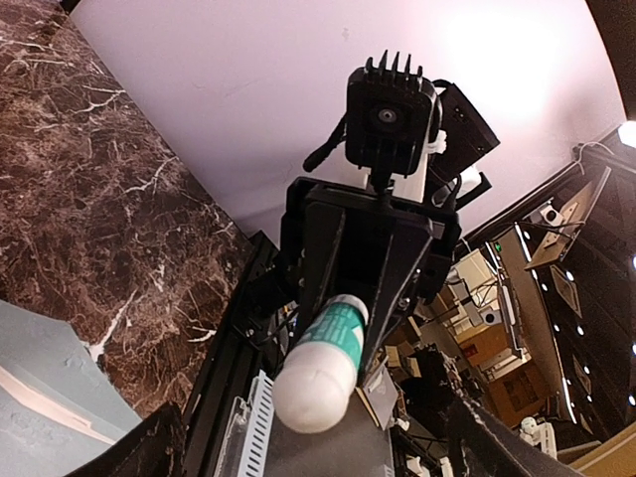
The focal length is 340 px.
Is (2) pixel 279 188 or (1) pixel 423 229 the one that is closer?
(1) pixel 423 229

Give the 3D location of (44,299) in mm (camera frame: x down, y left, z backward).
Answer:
(55, 243, -244)

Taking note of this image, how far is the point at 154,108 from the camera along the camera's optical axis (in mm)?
641

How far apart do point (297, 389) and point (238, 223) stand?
68.0 cm

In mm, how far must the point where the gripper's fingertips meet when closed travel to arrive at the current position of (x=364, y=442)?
596

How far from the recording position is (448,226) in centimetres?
18.2

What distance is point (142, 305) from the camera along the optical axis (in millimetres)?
352

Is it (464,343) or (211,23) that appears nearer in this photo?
(211,23)

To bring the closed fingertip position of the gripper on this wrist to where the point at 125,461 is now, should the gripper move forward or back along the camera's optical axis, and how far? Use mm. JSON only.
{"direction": "back", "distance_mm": 35}

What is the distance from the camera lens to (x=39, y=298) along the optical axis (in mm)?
239

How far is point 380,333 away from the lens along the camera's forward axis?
0.440 feet

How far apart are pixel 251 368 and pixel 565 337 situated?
5.998m

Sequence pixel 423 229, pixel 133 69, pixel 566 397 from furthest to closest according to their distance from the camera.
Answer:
pixel 566 397, pixel 133 69, pixel 423 229

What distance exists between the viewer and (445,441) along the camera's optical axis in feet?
10.435

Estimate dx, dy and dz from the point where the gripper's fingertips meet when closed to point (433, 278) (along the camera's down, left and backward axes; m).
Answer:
(-0.031, -0.071, -0.099)

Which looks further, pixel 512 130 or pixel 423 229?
pixel 512 130

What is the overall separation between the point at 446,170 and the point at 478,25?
53.5 centimetres

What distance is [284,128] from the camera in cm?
65.0

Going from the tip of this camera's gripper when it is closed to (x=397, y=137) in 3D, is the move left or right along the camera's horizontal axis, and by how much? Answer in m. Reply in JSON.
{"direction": "right", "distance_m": 0.035}

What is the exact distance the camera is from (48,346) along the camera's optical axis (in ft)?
0.713

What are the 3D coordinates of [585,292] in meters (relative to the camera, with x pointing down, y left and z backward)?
(0.755, -3.954, -3.731)

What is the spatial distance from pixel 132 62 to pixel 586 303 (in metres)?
5.586

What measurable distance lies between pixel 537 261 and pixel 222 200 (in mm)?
720

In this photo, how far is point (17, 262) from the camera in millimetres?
233

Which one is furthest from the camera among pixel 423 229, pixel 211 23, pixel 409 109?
pixel 211 23

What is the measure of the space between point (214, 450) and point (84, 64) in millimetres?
645

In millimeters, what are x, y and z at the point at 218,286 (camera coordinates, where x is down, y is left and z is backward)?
(71, 138, -499)
